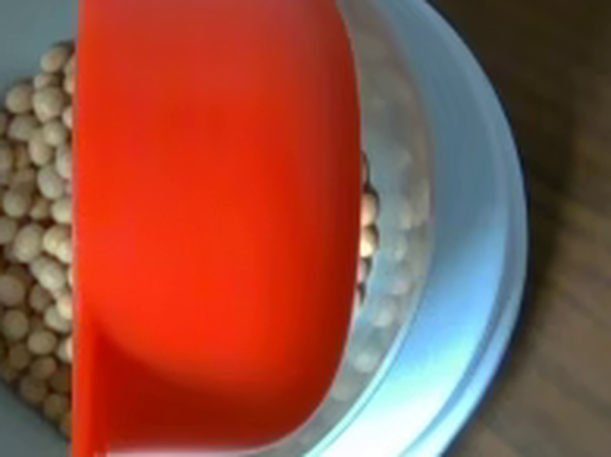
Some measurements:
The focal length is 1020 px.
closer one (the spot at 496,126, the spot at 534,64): The spot at 496,126
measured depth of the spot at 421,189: 0.178m
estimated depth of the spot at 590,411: 0.251m
